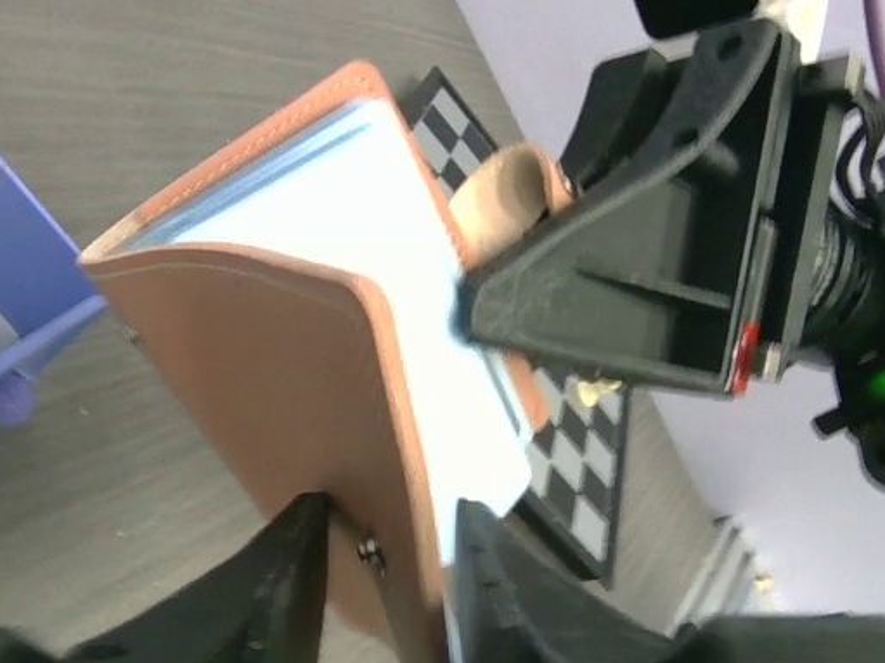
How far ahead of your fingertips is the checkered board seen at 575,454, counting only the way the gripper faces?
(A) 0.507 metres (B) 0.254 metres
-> B
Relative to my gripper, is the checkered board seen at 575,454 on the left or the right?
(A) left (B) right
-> B
